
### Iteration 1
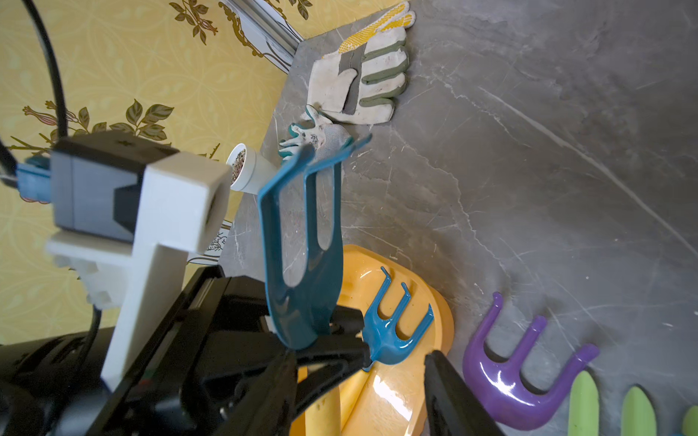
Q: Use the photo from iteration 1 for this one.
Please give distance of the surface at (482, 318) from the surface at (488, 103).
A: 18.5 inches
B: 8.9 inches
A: B: 8.9 inches

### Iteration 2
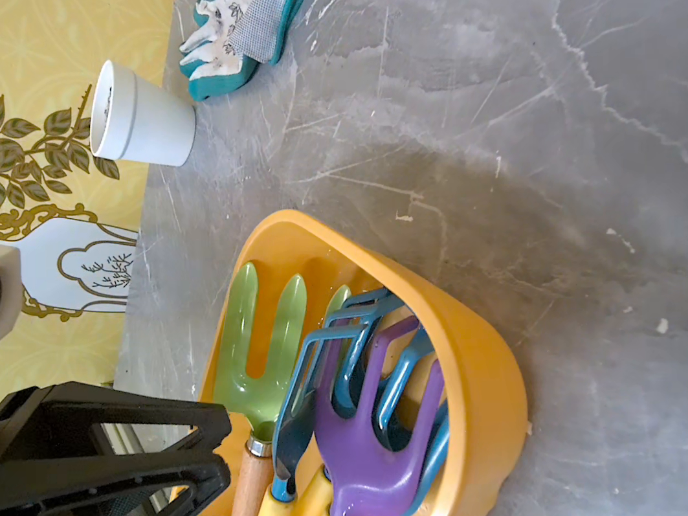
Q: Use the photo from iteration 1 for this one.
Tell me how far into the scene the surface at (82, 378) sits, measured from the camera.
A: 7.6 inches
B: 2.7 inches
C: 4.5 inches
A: C: 4.5 inches
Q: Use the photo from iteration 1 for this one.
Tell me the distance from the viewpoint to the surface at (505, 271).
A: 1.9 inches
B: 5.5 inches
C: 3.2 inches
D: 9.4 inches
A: D: 9.4 inches
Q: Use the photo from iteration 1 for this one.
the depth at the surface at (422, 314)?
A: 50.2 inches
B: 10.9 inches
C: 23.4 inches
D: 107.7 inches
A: B: 10.9 inches
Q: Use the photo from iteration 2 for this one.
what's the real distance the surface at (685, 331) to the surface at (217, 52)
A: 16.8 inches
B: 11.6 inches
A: A: 16.8 inches
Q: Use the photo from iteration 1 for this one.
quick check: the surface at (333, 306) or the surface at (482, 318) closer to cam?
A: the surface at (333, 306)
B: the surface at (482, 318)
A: A: the surface at (333, 306)
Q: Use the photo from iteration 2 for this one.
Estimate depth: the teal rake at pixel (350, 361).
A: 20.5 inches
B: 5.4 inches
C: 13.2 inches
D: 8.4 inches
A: D: 8.4 inches
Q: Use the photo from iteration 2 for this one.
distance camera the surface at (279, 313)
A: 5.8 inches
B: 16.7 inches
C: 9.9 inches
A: C: 9.9 inches
